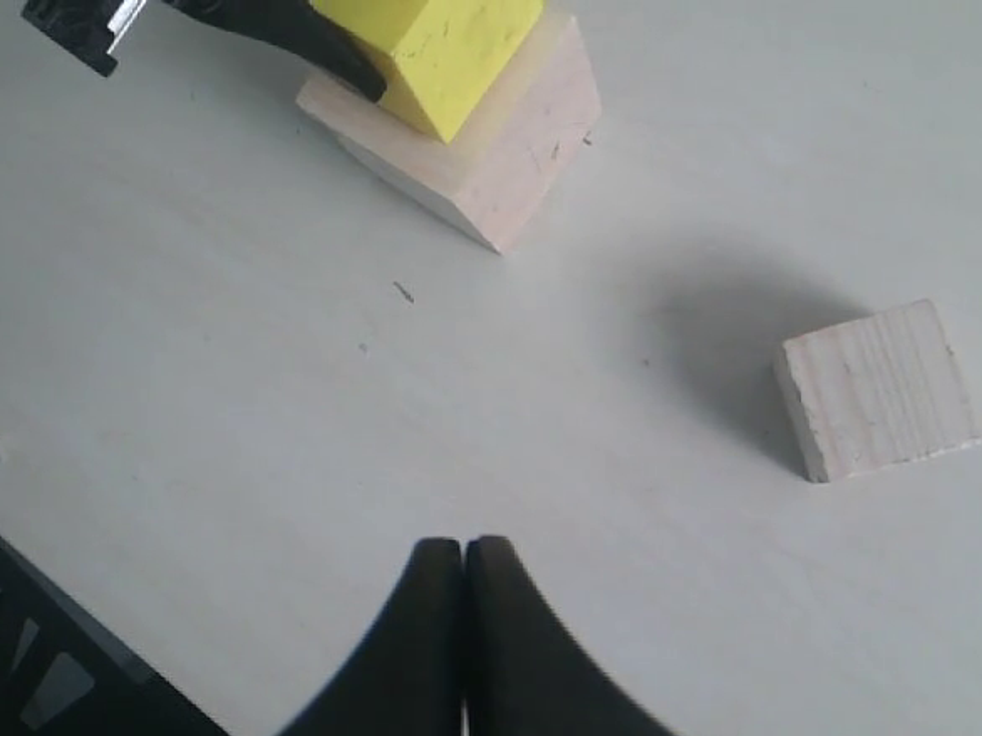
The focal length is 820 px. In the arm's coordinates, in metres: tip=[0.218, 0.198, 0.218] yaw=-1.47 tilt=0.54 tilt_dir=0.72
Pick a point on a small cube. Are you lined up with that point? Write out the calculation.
Small cube: pixel (875, 389)
Where the gripper would land: (631, 493)
Gap right in the image ≈ 0.085 m
Gap up in the image ≈ 0.041 m
Image right, in the arm's axes = (cos(yaw), sin(yaw)) = (cos(-1.47), sin(-1.47)) = (0.101, -0.995)
Image up, in the arm's axes = (-sin(yaw), cos(yaw)) = (0.995, 0.101)
Move = gap right × image right + gap up × image up = 0.085 × (0.101, -0.995) + 0.041 × (0.995, 0.101) = (0.049, -0.080) m
Goal = tip + move = (0.218, 0.198) + (0.049, -0.080) = (0.267, 0.118) m
Length of the move = √(0.049² + (-0.080)²) = 0.094 m
Lined up (within 0.02 m)? 0.094 ≥ 0.02, so no
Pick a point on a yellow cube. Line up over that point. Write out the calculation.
Yellow cube: pixel (439, 51)
Where the gripper would land: (631, 493)
Gap right in the image ≈ -0.045 m
Gap up in the image ≈ 0.140 m
Image right, in the arm's axes = (cos(yaw), sin(yaw)) = (cos(-1.47), sin(-1.47)) = (0.101, -0.995)
Image up, in the arm's axes = (-sin(yaw), cos(yaw)) = (0.995, 0.101)
Move = gap right × image right + gap up × image up = -0.045 × (0.101, -0.995) + 0.140 × (0.995, 0.101) = (0.135, 0.059) m
Goal = tip + move = (0.218, 0.198) + (0.135, 0.059) = (0.353, 0.257) m
Length of the move = √(0.135² + 0.059²) = 0.147 m
Lined up to begin with (within 0.02 m)? 0.147 ≥ 0.02, so no
